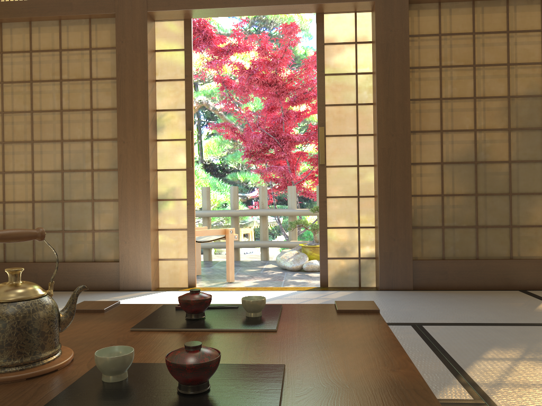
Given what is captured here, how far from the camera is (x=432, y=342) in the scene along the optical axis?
2.25 metres

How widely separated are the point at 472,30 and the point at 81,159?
3.28m

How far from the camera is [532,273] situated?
11.7 ft

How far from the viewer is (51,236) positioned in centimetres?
389

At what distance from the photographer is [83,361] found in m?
1.03

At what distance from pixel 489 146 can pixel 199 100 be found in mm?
7213

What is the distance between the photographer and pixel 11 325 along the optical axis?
36.9 inches

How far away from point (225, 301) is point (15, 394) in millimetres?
2432

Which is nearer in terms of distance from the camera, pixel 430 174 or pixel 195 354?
pixel 195 354

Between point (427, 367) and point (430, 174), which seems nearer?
point (427, 367)

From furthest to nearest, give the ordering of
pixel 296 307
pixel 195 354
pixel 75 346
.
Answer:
pixel 296 307
pixel 75 346
pixel 195 354

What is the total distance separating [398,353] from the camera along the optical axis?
3.46 feet

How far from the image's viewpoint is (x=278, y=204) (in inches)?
395

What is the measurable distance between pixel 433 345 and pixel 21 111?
360cm

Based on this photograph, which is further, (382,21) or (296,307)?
(382,21)

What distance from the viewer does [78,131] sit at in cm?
387

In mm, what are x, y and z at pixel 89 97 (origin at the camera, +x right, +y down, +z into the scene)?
(-1495, -873, 3860)

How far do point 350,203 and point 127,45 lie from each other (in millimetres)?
2193

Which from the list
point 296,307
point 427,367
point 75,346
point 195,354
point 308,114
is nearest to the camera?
point 195,354

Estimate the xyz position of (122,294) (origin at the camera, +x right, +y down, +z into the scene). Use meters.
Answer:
(-1.14, 0.70, 3.59)

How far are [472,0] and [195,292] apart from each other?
3400 millimetres

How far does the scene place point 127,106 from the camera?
3742 mm

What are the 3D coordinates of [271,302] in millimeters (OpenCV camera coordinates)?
(5, 681, 3222)
